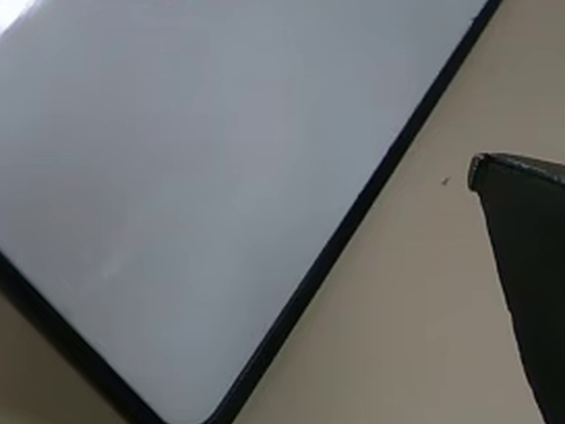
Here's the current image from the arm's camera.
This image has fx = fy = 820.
| the surface at (340, 267) distance from lens | 22 centimeters |
| the surface at (526, 317) camera range | 10 centimeters |
| distance camera to the surface at (239, 75) | 19 centimeters |
| measured distance the surface at (106, 230) to the surface at (81, 149) | 2 centimeters |
